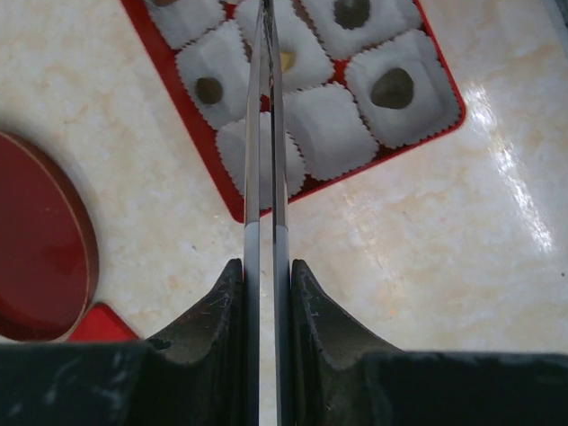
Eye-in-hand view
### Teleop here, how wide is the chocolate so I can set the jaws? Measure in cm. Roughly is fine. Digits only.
3

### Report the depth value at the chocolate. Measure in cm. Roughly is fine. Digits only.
32

